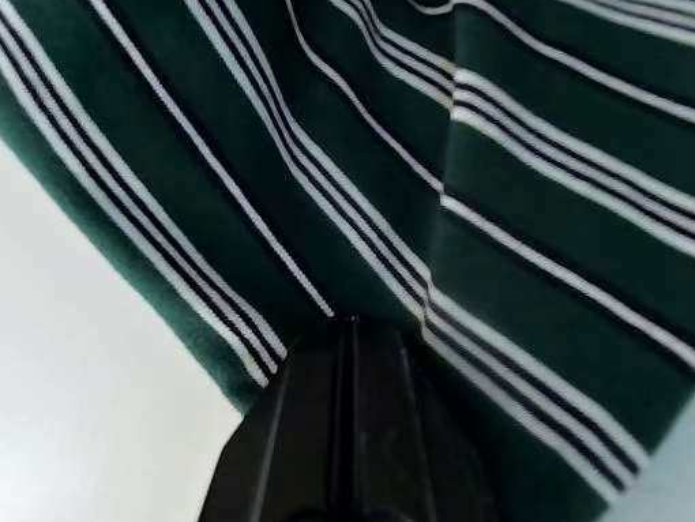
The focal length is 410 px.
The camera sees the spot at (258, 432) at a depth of 0.058 m.
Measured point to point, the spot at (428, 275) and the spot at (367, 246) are 0.016 m apart.
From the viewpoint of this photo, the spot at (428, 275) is 0.091 m away.
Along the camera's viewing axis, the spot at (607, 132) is 0.096 m out.
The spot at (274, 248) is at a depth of 0.094 m.
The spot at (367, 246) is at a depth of 0.095 m.
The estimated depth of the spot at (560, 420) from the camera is 0.077 m.
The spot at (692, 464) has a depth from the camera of 0.090 m.
